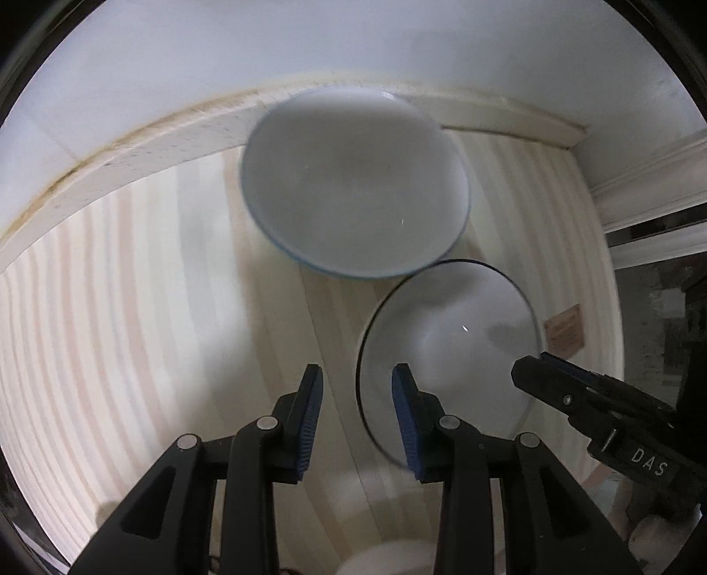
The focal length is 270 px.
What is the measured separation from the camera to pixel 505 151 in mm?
237

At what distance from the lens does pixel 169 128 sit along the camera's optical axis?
129 millimetres

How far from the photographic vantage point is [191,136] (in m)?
0.147

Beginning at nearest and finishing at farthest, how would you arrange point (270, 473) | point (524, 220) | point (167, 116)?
point (270, 473)
point (167, 116)
point (524, 220)

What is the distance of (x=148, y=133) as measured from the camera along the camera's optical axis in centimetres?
12.3

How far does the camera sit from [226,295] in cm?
16.2

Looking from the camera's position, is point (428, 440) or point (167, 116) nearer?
point (428, 440)

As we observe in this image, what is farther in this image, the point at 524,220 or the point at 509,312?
the point at 524,220

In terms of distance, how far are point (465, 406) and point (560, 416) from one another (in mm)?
184

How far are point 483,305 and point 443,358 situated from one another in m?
0.042

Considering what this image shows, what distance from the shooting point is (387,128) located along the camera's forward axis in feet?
0.476

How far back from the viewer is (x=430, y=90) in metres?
0.173

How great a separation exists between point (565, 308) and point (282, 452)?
302mm

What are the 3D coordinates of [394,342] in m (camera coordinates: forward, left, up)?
(0.159, -0.024, -0.024)

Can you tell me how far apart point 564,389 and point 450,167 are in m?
0.135

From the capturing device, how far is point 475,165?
221 millimetres

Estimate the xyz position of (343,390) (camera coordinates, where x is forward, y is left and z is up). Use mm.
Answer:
(173, 8, -59)
